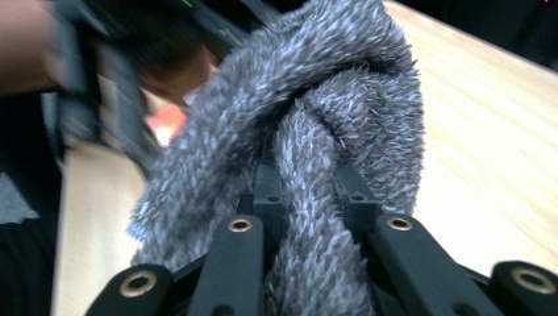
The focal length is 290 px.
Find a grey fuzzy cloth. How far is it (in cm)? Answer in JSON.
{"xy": [316, 132], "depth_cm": 8.8}
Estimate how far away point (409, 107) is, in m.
0.096
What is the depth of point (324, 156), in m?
0.085
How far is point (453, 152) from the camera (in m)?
0.284
